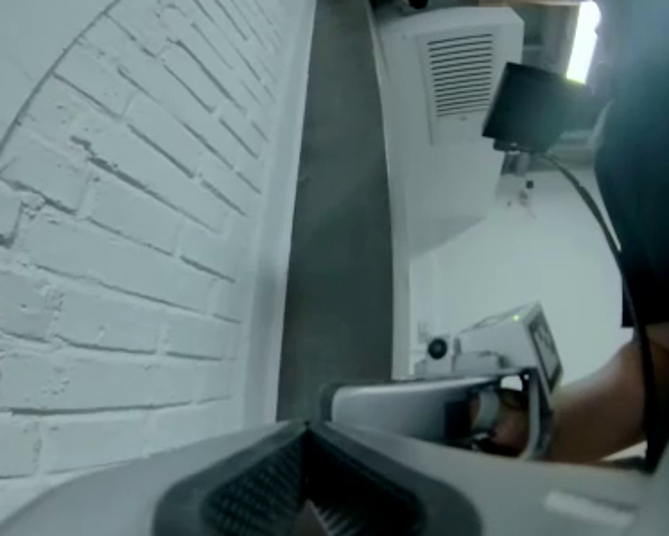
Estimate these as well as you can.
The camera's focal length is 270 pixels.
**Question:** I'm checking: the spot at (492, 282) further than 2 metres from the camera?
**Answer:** Yes

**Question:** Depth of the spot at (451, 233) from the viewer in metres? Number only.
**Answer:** 3.198

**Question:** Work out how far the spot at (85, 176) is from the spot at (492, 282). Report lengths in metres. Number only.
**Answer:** 3.397

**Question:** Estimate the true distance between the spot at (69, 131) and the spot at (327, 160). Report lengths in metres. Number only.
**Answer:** 0.473

